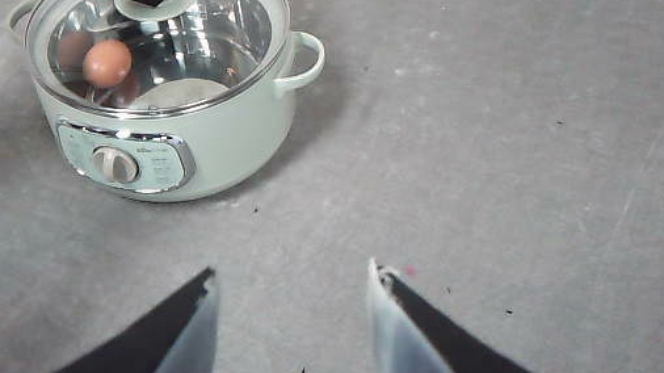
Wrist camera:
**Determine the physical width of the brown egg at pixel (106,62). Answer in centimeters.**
4.6

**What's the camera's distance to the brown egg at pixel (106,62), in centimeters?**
58.5

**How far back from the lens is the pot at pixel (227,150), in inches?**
20.5

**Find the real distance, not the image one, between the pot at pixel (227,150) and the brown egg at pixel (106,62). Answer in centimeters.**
16.7

